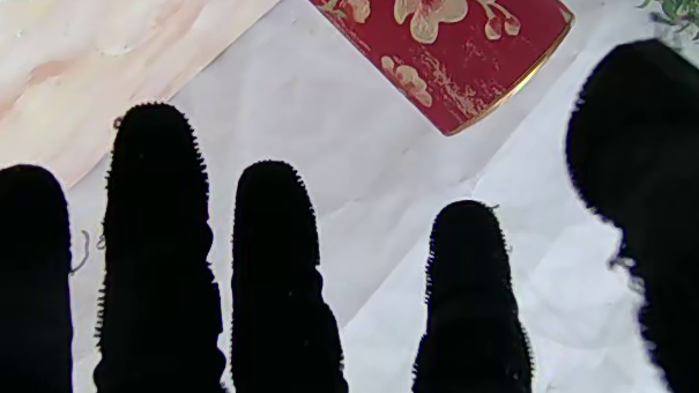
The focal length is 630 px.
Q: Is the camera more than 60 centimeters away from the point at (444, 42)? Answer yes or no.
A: No.
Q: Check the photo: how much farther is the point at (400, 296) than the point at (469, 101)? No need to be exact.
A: 21 centimeters.
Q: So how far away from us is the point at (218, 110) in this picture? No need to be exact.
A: 56 centimeters.
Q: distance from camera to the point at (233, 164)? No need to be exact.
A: 56 centimeters.
